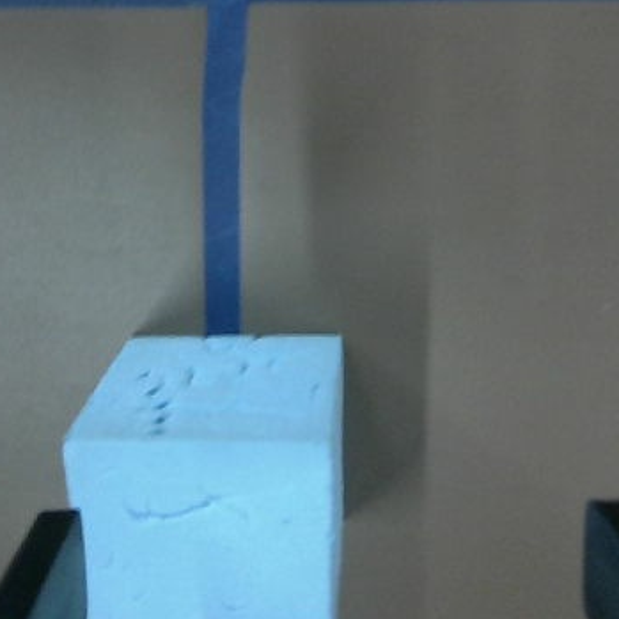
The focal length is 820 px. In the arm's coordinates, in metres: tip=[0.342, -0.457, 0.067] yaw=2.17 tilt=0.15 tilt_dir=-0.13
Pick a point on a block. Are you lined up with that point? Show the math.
Block: at (203, 460)
Going straight down, the gripper lands at: (331, 500)
Offset right in the image: about -0.027 m
Offset up in the image: about 0.009 m
Image right, in the arm's axes = (cos(yaw), sin(yaw)) = (cos(2.17), sin(2.17)) = (-0.564, 0.826)
Image up, in the arm's axes = (-sin(yaw), cos(yaw)) = (-0.826, -0.564)
Move = offset right * image right + offset up * image up = -0.027 * (-0.564, 0.826) + 0.009 * (-0.826, -0.564) = (0.008, -0.027) m
Target = tip + move = (0.342, -0.457) + (0.008, -0.027) = (0.350, -0.484) m
Distance to move = sqrt(0.008^2 + (-0.027)^2) = 0.028 m
Lined up (within 0.02 m)? 0.028 >= 0.02, so no
